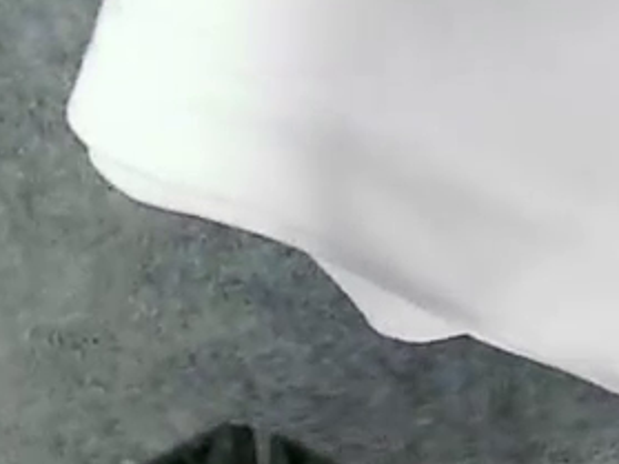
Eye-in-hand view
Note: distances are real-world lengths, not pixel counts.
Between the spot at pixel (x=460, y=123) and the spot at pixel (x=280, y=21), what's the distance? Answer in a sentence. As the crow flies, the spot at pixel (x=460, y=123) to the spot at pixel (x=280, y=21) is 2.5 centimeters.
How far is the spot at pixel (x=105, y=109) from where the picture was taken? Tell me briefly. The spot at pixel (x=105, y=109) sits 12.7 centimeters from the camera.
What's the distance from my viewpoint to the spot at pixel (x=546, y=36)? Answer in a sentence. In camera coordinates, the spot at pixel (x=546, y=36) has a depth of 12.0 centimeters.
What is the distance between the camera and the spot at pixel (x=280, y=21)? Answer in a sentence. In camera coordinates, the spot at pixel (x=280, y=21) has a depth of 11.7 centimeters.
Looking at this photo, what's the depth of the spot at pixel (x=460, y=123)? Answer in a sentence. Looking through the camera, the spot at pixel (x=460, y=123) is about 12.3 centimeters away.
